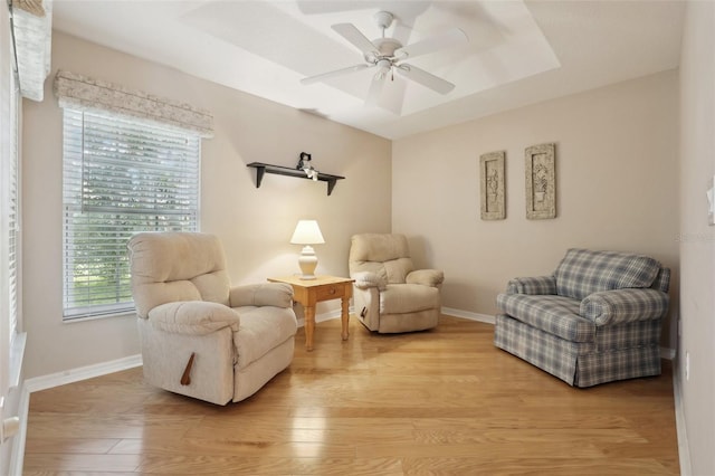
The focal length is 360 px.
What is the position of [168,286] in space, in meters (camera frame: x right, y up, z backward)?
(-1.25, -0.32, -2.35)

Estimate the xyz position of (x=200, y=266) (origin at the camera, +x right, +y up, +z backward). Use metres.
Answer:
(-1.15, -0.21, -2.62)

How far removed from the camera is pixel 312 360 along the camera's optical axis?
2865mm

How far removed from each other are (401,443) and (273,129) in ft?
9.94

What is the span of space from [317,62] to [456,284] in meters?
2.90

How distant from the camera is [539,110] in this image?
144 inches

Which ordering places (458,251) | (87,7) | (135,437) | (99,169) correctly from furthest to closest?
1. (458,251)
2. (99,169)
3. (87,7)
4. (135,437)

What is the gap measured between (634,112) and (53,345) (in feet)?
15.8

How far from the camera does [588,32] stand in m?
2.39

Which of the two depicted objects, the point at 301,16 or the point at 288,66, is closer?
the point at 301,16

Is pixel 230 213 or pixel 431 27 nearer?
pixel 431 27

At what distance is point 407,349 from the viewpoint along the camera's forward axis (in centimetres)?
316

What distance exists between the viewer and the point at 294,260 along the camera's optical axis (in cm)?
386

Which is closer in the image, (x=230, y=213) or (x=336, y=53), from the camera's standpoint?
(x=336, y=53)

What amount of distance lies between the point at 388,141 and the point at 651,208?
119 inches

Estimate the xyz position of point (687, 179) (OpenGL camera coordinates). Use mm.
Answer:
(1778, 316, -1920)

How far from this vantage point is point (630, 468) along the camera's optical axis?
1.58 m

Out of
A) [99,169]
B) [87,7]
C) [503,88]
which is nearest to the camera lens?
[87,7]

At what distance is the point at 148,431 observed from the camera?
1.85 meters

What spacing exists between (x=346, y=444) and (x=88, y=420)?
1.44m

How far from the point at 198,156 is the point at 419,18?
209cm

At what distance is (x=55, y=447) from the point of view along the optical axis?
5.65 ft

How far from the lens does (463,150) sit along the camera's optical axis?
425cm
